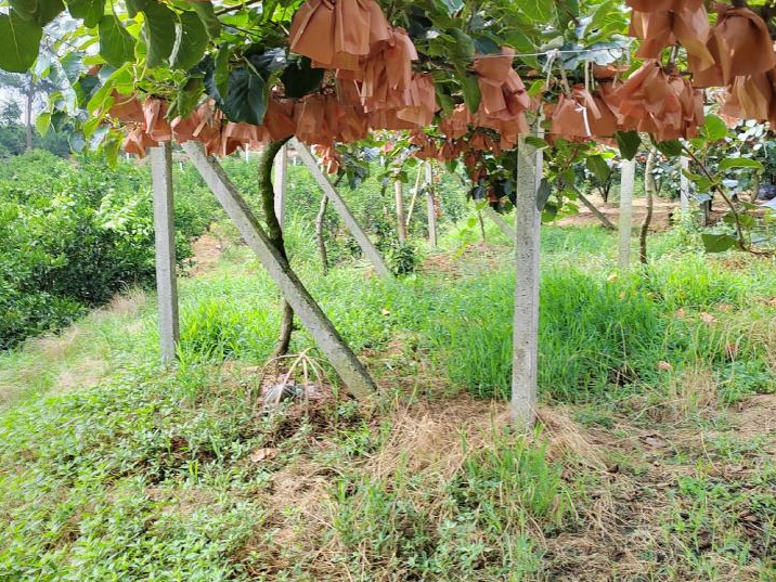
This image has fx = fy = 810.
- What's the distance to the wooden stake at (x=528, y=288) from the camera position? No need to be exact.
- 4.5 metres.
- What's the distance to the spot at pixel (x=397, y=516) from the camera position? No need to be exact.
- 4.0 metres.
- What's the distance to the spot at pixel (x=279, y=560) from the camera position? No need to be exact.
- 3.7 metres.
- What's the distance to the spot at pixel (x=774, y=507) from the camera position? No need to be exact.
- 4.1 metres.
